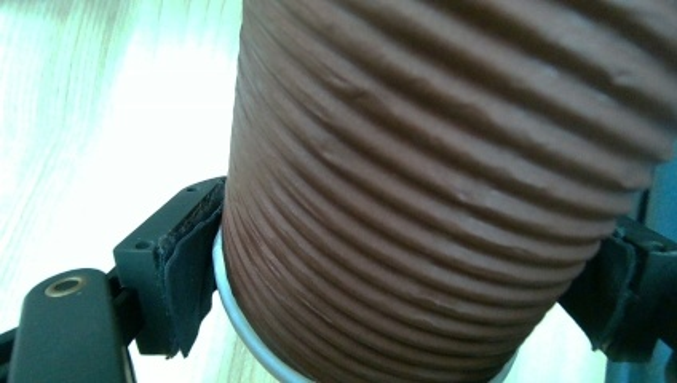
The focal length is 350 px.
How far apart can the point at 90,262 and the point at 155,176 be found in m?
0.042

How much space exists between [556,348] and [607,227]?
0.506ft

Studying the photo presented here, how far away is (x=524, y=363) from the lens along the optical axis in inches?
6.59

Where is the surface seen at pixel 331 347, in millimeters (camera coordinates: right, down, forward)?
(-1, 27, 60)

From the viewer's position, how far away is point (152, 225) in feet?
0.241

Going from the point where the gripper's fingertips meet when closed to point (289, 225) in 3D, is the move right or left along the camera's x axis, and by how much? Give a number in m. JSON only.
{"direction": "left", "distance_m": 0.017}

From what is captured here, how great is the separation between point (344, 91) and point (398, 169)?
0.012 meters

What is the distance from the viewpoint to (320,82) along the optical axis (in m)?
0.044

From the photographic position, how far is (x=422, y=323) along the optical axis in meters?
0.053

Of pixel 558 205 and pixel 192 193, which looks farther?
pixel 192 193

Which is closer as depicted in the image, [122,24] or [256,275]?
[256,275]

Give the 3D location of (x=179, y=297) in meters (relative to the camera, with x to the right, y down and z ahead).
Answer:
(-0.034, 0.023, 0.073)

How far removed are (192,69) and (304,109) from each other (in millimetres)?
128

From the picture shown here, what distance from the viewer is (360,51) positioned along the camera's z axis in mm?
40

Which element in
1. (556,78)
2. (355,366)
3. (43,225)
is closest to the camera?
(556,78)

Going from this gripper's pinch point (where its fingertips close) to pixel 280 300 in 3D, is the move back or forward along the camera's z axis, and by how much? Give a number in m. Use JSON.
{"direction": "back", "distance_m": 0.052}

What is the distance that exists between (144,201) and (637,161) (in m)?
0.155

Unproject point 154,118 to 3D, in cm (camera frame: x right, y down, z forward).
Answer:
(-7.9, -3.1, 14.7)

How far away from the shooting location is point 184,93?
15.0 centimetres

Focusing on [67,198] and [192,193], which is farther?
[67,198]

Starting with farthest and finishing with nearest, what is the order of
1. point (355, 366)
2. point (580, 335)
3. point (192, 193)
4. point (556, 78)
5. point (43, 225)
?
1. point (580, 335)
2. point (43, 225)
3. point (192, 193)
4. point (355, 366)
5. point (556, 78)

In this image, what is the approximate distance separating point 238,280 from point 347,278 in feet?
0.093

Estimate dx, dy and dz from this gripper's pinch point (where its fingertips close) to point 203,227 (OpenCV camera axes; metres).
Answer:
(-0.041, 0.001, -0.033)

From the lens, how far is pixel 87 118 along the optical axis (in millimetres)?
142

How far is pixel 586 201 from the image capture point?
0.046 meters

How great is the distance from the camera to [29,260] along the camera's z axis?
0.134 m

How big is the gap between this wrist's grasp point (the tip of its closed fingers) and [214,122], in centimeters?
8.3
